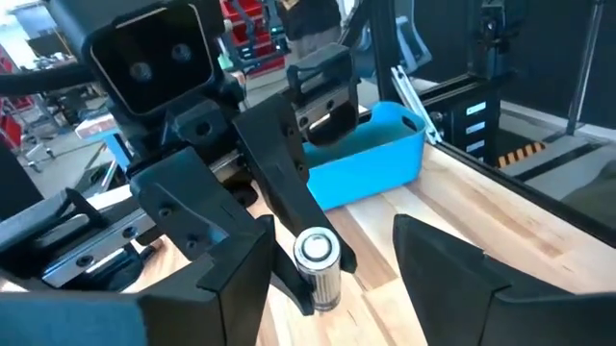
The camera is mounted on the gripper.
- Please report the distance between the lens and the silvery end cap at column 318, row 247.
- Approx. 105 millimetres.
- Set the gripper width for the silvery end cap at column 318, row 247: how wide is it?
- Approx. 15 millimetres.
